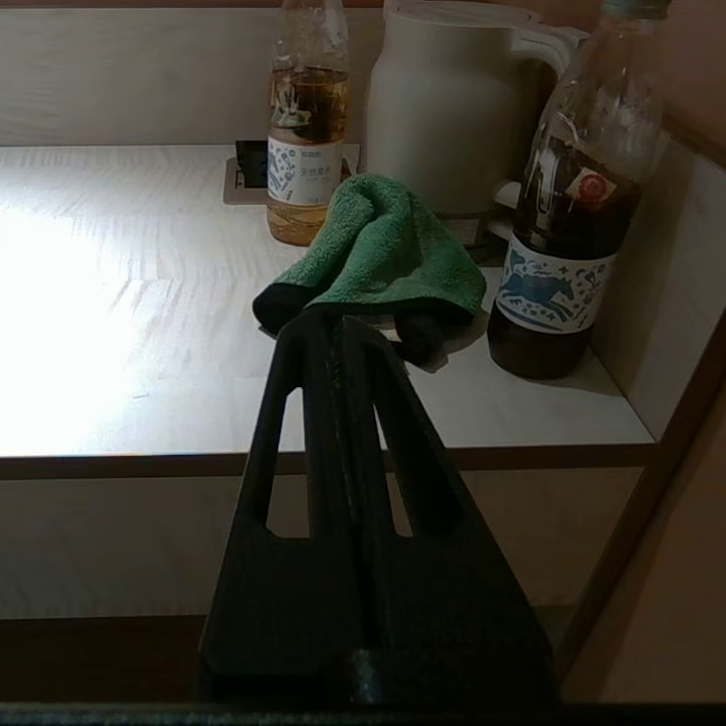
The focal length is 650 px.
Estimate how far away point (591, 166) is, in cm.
34.8
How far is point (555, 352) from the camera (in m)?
0.415
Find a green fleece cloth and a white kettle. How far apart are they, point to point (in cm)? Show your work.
Green fleece cloth: pixel (387, 265), depth ~ 43.8 cm
White kettle: pixel (455, 99), depth ~ 47.4 cm
Gap in the image plane ~ 13.9 cm
Depth gap = 47.4 - 43.8 = 3.6 cm
Distance = sqrt(gap in the image plane**2 + depth gap**2) = sqrt(13.9**2 + 3.6**2) = 14.4 cm
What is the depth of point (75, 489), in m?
0.386
